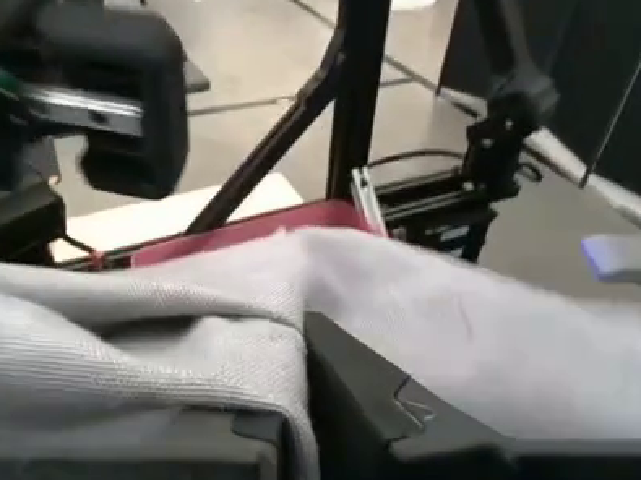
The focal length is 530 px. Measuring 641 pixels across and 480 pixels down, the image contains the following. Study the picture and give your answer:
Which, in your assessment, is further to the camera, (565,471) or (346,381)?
(346,381)

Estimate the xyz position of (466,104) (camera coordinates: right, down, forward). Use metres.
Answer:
(0.817, -0.773, 3.139)

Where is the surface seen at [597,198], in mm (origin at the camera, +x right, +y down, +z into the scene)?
(1208, -182, 2496)

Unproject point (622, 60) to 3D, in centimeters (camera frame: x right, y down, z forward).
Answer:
(124.6, -74.9, 237.6)

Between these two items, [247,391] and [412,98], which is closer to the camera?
[247,391]

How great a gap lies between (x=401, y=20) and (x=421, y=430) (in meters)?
4.753

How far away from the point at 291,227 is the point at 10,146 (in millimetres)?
438

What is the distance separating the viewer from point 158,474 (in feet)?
0.110

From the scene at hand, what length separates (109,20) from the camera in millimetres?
139

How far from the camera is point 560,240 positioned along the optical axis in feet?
7.277

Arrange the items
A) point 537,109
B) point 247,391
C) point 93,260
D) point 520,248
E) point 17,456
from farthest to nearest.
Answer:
point 520,248
point 537,109
point 93,260
point 247,391
point 17,456

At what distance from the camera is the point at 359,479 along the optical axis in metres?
0.068

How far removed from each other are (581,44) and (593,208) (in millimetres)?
768

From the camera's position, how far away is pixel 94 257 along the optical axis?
1.866 ft

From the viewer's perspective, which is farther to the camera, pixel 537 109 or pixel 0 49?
pixel 537 109

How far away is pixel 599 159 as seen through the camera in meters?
2.569

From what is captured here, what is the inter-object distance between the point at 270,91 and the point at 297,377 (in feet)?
10.177

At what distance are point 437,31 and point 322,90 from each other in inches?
160.08

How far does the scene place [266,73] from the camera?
3.249m

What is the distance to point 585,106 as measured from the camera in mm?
2586

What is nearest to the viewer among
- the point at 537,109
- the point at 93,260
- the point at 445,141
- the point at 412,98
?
the point at 93,260

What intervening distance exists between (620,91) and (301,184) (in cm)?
216.1

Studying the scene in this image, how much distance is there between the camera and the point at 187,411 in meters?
0.065
